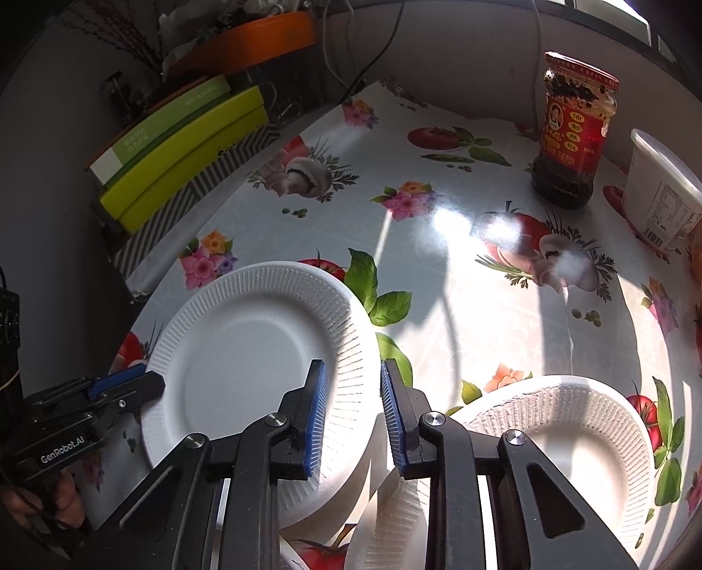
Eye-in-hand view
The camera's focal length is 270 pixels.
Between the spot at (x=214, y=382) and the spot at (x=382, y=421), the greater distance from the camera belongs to the spot at (x=214, y=382).
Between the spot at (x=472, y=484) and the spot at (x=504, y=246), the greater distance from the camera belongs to the spot at (x=504, y=246).
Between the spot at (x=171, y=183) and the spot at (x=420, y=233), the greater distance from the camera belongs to the spot at (x=171, y=183).
